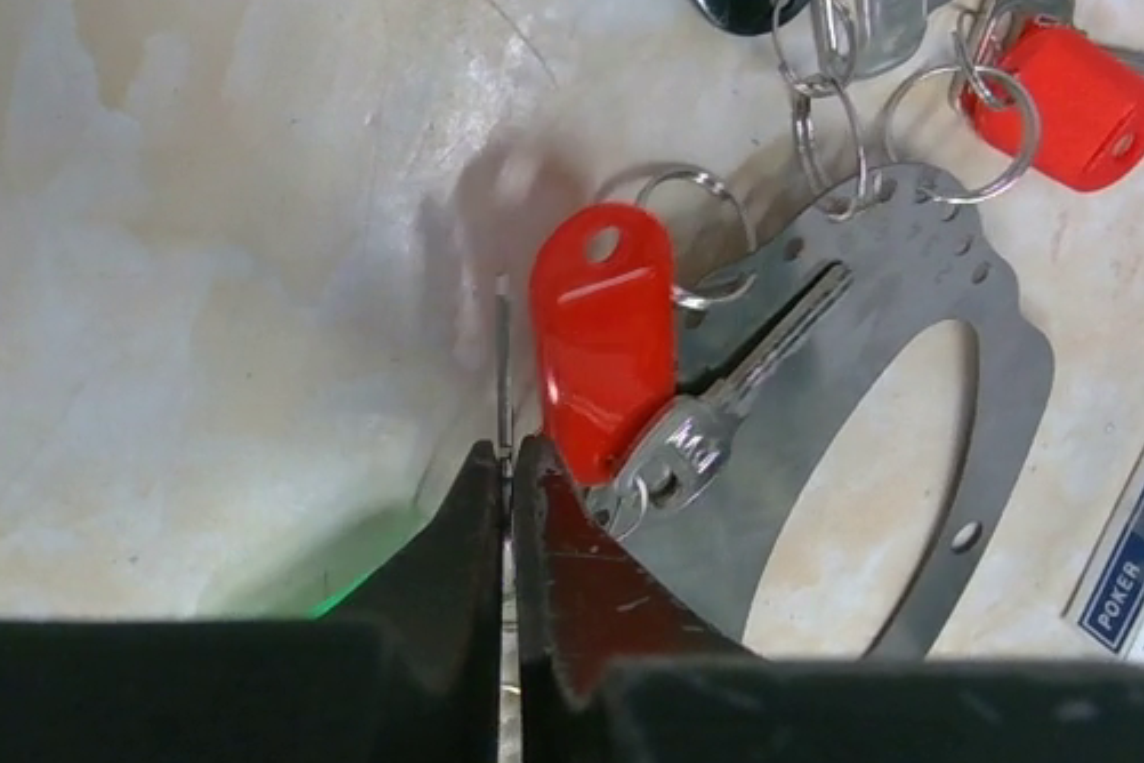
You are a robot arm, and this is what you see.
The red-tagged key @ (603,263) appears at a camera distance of 139 millimeters.
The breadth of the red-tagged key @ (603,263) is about 21 millimeters.
